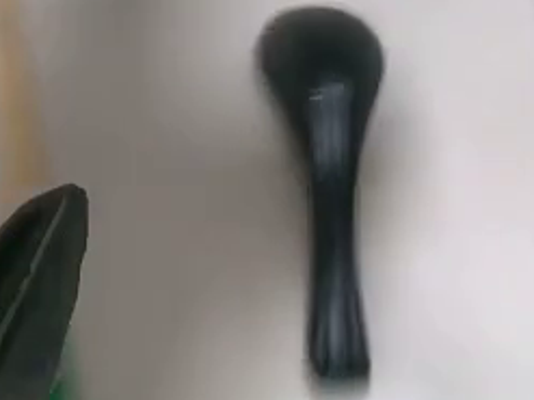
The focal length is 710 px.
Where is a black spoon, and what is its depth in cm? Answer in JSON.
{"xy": [336, 251], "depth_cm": 25.7}
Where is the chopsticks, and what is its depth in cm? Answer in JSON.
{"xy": [3, 57], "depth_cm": 27.0}
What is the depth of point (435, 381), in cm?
25.5
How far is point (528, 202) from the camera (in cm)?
27.1
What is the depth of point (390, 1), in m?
0.28
